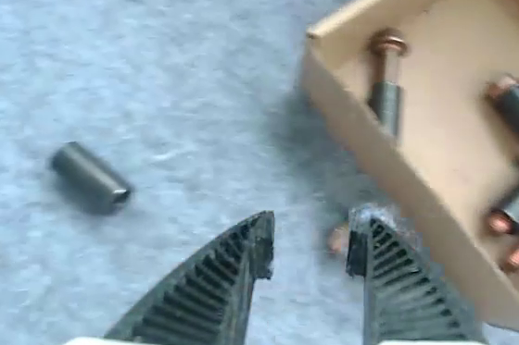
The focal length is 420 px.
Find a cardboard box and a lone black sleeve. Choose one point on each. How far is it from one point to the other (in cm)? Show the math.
Cardboard box: at (365, 121), depth ≈ 18.0 cm
Lone black sleeve: at (90, 176), depth ≈ 18.5 cm
Difference in the image plane ≈ 12.3 cm
Depth difference = 18.5 − 18.0 = 0.5 cm
Distance = √(difference in the image plane² + depth difference²) = √(12.3² + 0.5²) = 12.3 cm
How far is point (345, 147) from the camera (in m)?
0.22
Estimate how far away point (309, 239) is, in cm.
20.3
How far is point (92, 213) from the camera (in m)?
0.19
